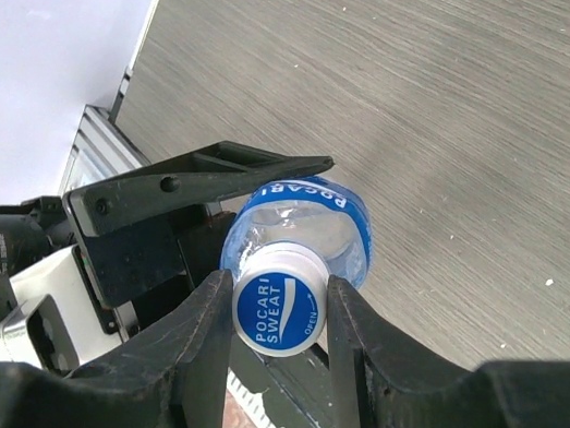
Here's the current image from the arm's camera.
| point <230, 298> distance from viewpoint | 12.5 cm |
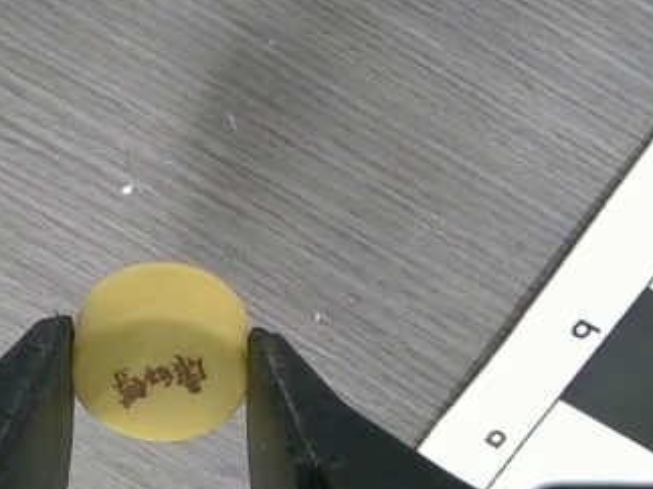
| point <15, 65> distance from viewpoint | 21.7 cm |
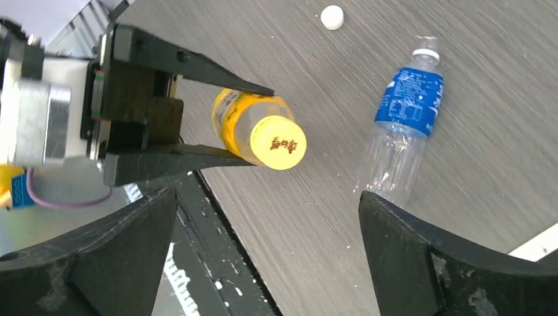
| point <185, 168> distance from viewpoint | 25.3 cm |
